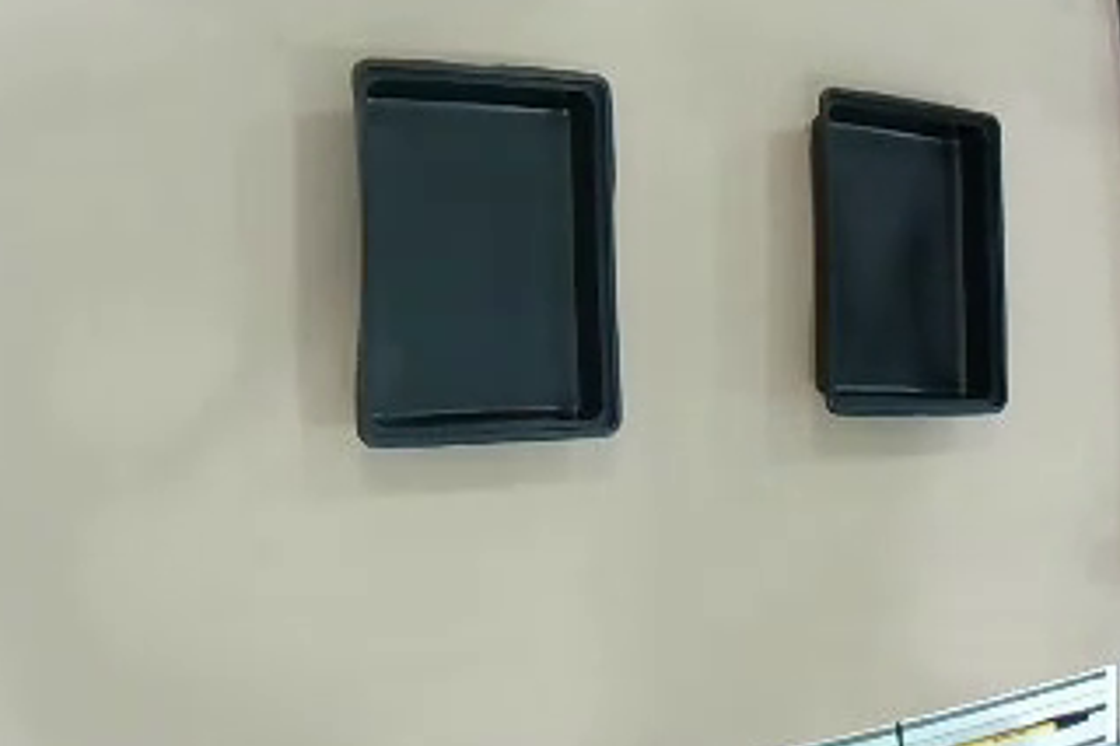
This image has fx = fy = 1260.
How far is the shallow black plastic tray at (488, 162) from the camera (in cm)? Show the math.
Actual size ~ 12.7 cm
Edge pixels: (367, 255), (612, 253)
Size in pixels = sqrt((612 - 367)**2 + (255 - 253)**2) = 245 px
Depth = focal length * actual size / size in pixels = 1260 * 12.7 / 245 = 65.3 cm
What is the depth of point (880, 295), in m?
0.756
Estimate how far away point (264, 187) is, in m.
0.606
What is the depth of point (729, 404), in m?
0.715
